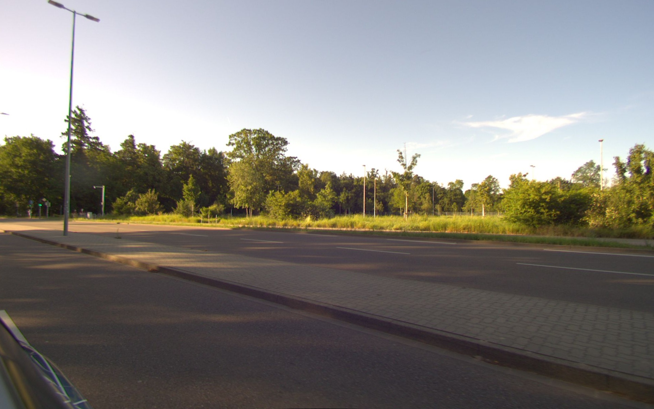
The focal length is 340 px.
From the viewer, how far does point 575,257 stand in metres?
8.88

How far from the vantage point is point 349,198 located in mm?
72346

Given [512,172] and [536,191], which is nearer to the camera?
[536,191]

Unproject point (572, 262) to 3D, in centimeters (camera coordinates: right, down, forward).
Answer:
(600, 139, 816)

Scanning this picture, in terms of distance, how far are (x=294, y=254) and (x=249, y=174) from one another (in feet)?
83.9

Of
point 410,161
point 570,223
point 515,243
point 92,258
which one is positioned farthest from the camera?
point 410,161

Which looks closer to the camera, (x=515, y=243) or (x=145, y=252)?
(x=145, y=252)

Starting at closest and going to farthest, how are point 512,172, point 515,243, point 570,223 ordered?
point 515,243, point 570,223, point 512,172

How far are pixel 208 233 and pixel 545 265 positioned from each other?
17.6m

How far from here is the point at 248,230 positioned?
2226 cm

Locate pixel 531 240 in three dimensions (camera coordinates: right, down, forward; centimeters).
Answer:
(759, 132, 1232)

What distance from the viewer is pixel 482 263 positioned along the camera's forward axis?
8229 mm

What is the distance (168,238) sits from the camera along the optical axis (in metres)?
17.3

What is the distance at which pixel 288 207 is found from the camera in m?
31.2

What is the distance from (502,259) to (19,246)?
1858cm

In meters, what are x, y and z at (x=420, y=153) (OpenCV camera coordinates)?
(7.30, -3.58, 25.29)

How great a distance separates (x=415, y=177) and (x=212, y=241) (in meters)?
16.0

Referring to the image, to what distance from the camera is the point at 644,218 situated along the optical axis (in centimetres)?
1644

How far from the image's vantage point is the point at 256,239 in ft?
51.3

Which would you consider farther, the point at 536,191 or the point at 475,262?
the point at 536,191

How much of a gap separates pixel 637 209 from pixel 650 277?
14363 millimetres

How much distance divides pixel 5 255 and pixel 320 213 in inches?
854

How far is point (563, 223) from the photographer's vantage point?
17.7 metres
